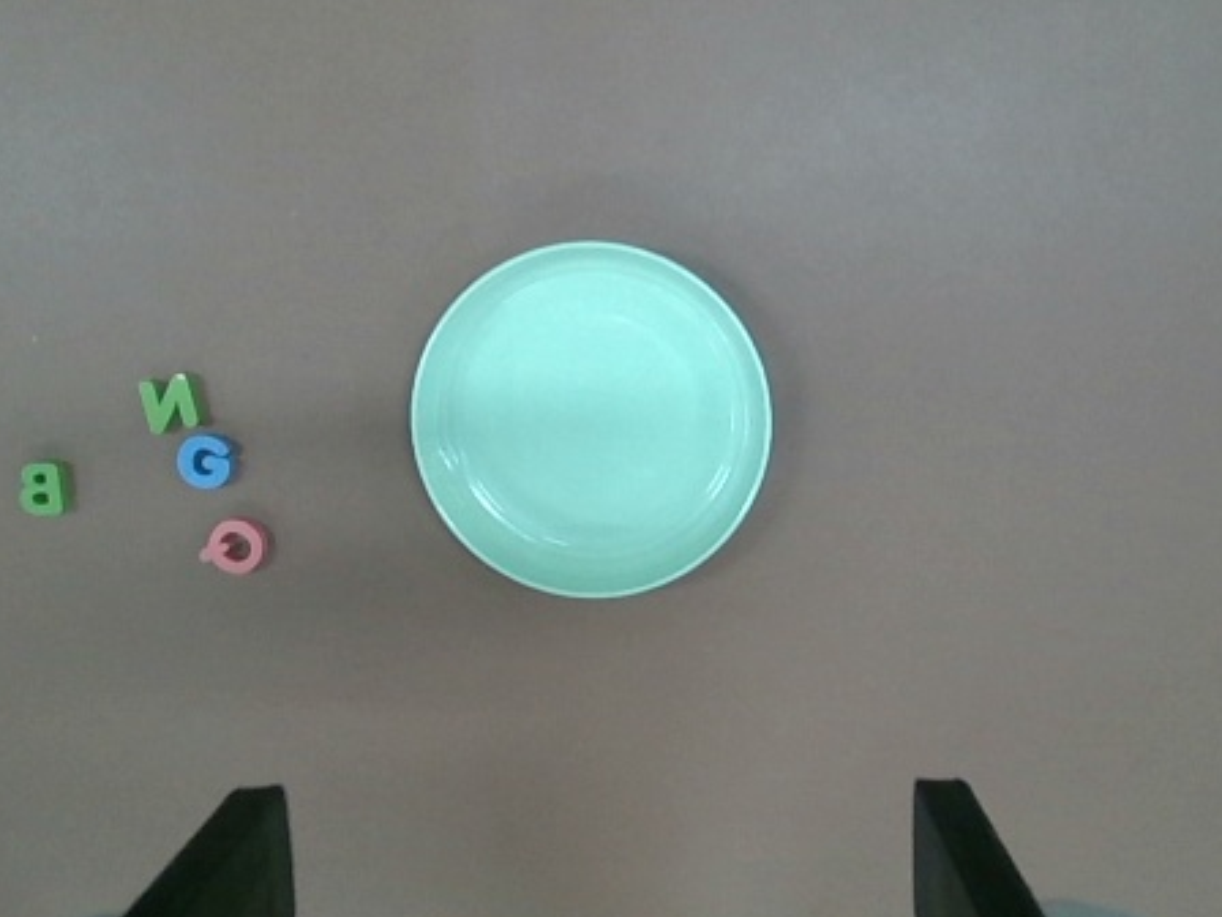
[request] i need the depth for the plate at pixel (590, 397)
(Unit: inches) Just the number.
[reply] 23.6
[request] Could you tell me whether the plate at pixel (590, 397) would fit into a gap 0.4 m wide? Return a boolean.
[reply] true
